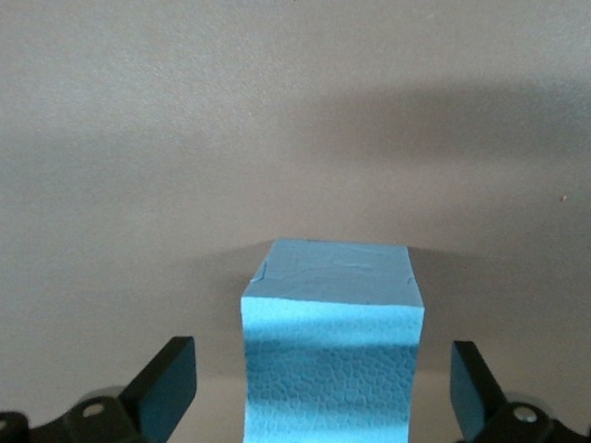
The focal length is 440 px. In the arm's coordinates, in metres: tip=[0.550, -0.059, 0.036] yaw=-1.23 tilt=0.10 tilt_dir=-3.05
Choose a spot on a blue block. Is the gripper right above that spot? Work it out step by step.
Blue block: at (328, 371)
Where the gripper would land: (323, 366)
Offset right in the picture ≈ 0.005 m
Offset up in the picture ≈ 0.013 m
Picture right, in the arm's axes = (cos(yaw), sin(yaw)) = (cos(-1.23), sin(-1.23)) = (0.334, -0.942)
Picture up, in the arm's axes = (-sin(yaw), cos(yaw)) = (0.942, 0.334)
Move = offset right × picture right + offset up × picture up = 0.005 × (0.334, -0.942) + 0.013 × (0.942, 0.334) = (0.014, 0.000) m
New position = tip + move = (0.550, -0.059) + (0.014, 0.000) = (0.564, -0.059) m
Length of the move = √(0.014² + 0.000²) = 0.014 m
Lined up (within 0.02 m)? 0.014 < 0.02, so yes
